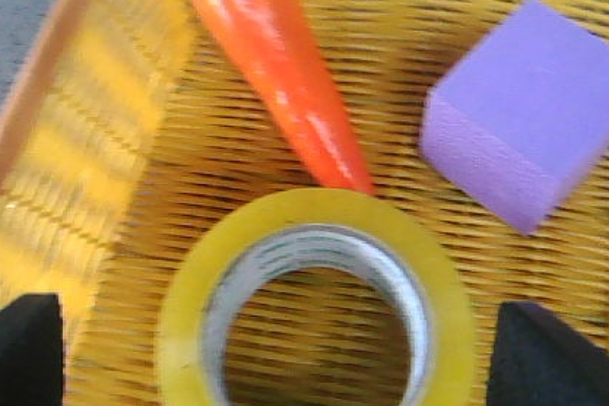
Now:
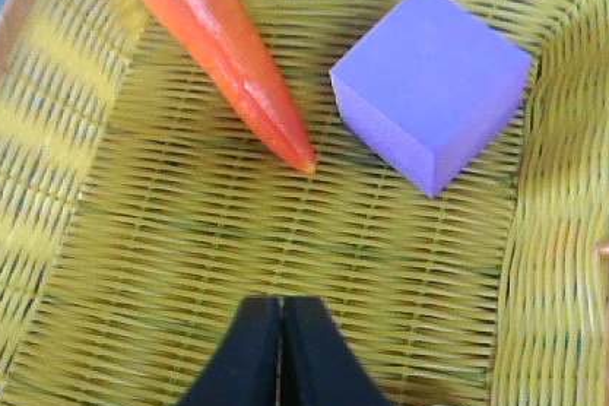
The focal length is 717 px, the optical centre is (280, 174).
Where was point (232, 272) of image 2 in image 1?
[297, 324]
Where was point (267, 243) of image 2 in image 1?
[338, 290]
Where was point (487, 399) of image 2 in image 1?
out of view
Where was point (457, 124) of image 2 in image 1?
[582, 152]
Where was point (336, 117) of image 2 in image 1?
[412, 148]
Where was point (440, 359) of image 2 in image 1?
out of view
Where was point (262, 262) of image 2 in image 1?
[331, 312]
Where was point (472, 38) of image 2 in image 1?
[588, 58]
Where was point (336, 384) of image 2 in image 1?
on the gripper
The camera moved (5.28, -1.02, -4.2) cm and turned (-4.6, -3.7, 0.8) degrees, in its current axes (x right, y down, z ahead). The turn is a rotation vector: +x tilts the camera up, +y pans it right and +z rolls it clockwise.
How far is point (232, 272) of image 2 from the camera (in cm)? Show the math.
Same point in image 1: (297, 324)
Lens distortion: small
Without the rotation = (297, 324) rotated by (4.6, 3.7, -0.8) degrees = (345, 265)
Shift in x = 345 - 232 = 113 px
Pixels from centre = 345 - 280 = 65 px
Depth = (focal length · move right - pixels from centre · move ahead) / shift = (717 · 5.28 - 65 · (-4.2)) / 113 = (3785.76 - (-273)) / 113 = 4058.76 / 113 = 35.9 cm
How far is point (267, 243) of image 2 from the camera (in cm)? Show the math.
Same point in image 1: (338, 290)
Lens distortion: small
Without the rotation = (338, 290) rotated by (4.6, 3.7, -0.8) degrees = (385, 231)
Shift in x = 385 - 267 = 118 px
Pixels from centre = 385 - 280 = 105 px
Depth = (focal length · move right - pixels from centre · move ahead) / shift = (717 · 5.28 - 105 · (-4.2)) / 118 = (3785.76 - (-441)) / 118 = 4226.76 / 118 = 35.8 cm
